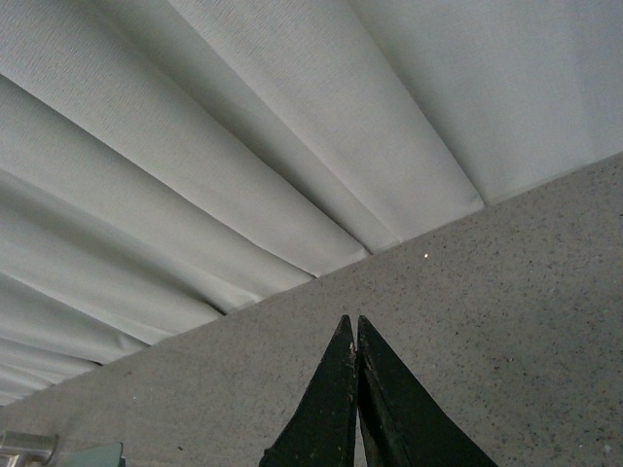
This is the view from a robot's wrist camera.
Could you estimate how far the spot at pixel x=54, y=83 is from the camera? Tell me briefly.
The spot at pixel x=54, y=83 appears at a camera distance of 26.2 centimeters.

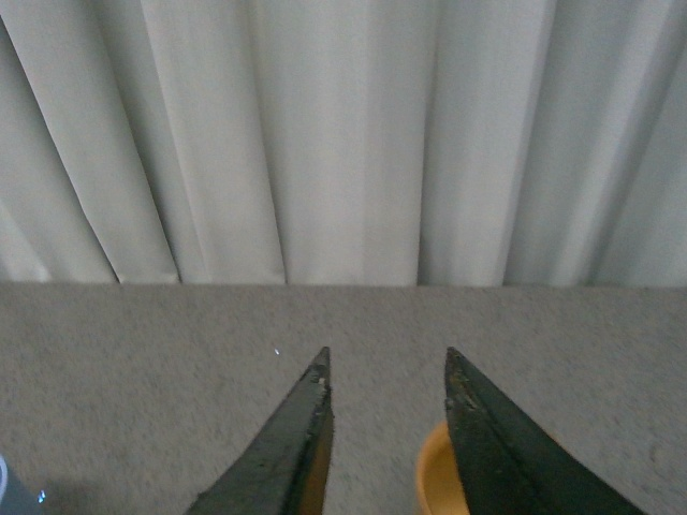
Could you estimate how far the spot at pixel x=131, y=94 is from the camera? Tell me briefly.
The spot at pixel x=131, y=94 appears at a camera distance of 45.0 centimeters.

